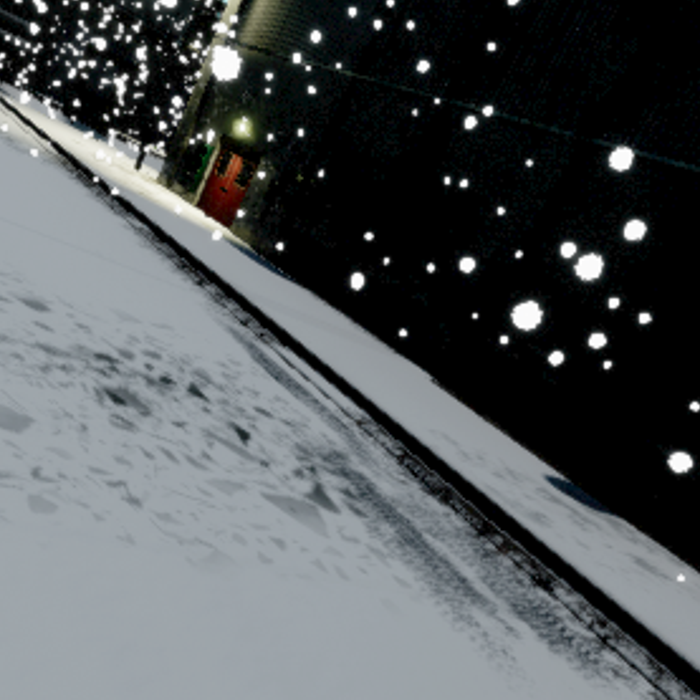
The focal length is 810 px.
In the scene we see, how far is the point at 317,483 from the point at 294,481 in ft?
1.10

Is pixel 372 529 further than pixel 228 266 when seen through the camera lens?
No

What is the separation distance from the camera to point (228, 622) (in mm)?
4470

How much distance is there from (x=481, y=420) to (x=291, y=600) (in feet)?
32.8

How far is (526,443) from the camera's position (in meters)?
14.9

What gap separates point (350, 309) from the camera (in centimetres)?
2008

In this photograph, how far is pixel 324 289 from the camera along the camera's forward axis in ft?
69.0

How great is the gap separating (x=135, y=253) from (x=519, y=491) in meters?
8.29

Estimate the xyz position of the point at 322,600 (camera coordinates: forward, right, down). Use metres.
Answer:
(5.40, -0.19, 1.73)

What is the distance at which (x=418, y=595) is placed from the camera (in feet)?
20.9

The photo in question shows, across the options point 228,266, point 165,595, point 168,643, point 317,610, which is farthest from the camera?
point 228,266

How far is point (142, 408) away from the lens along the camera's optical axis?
24.0 ft

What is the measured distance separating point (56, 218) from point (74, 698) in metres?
12.6

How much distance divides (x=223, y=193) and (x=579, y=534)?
753 inches

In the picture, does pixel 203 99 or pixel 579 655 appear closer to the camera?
pixel 579 655

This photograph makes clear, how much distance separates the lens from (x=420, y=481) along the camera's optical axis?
9838mm

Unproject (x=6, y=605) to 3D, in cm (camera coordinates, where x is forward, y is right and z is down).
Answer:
(357, -166, 122)

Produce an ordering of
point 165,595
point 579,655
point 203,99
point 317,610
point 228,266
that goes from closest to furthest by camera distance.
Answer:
1. point 165,595
2. point 317,610
3. point 579,655
4. point 228,266
5. point 203,99

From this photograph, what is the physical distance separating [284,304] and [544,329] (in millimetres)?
4850

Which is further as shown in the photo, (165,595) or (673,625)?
(673,625)

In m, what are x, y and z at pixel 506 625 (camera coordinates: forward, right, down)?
(6.72, 1.31, 2.33)

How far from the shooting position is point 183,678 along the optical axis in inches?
147

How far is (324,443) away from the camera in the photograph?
30.5 ft
